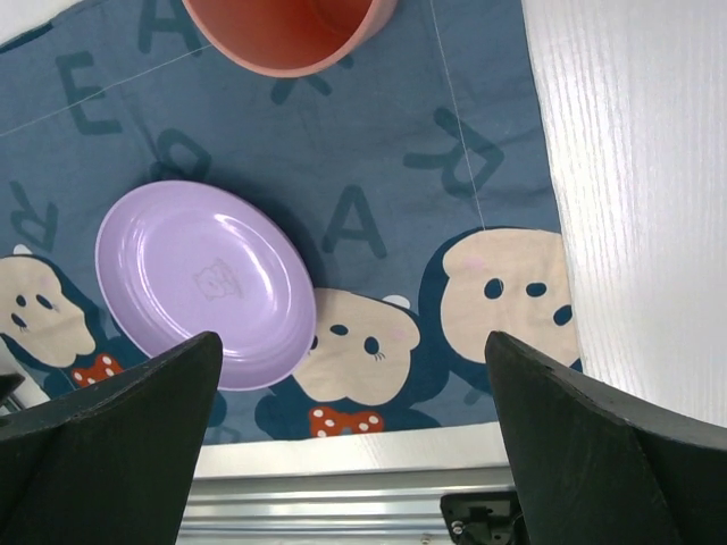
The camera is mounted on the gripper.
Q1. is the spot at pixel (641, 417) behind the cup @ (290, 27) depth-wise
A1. nope

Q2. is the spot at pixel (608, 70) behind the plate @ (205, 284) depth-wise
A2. nope

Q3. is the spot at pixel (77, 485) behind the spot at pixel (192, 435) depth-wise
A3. nope

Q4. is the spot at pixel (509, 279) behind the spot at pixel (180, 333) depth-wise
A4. nope

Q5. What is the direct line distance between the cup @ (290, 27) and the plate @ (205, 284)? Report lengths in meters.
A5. 0.230 m

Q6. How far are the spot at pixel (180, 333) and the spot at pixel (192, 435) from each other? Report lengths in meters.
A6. 0.323 m

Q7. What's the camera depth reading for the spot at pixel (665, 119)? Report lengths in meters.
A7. 0.267 m

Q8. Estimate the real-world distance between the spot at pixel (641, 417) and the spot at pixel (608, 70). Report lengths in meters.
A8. 0.254 m

